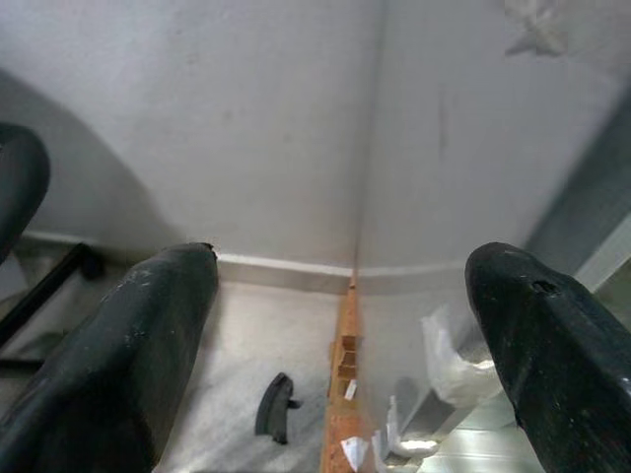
**Camera-to-spot at pixel x=149, y=222 range?
[a] 127.7 centimetres [b] 85.2 centimetres**
[b] 85.2 centimetres

**Give me the range from the camera to the spot at pixel x=292, y=374.
[a] 83.0 centimetres [b] 45.9 centimetres [c] 271.1 centimetres [d] 150.0 centimetres**
[a] 83.0 centimetres

**Give me the direct distance from the spot at pixel x=253, y=168 to the spot at pixel x=284, y=114.
[a] 7.0 centimetres [b] 13.0 centimetres [c] 3.7 centimetres**
[b] 13.0 centimetres

**Give an estimate of the distance between the spot at pixel x=292, y=374 and the spot at pixel x=149, y=222.
[a] 43.9 centimetres [b] 5.2 centimetres [c] 21.6 centimetres [d] 10.6 centimetres**
[a] 43.9 centimetres

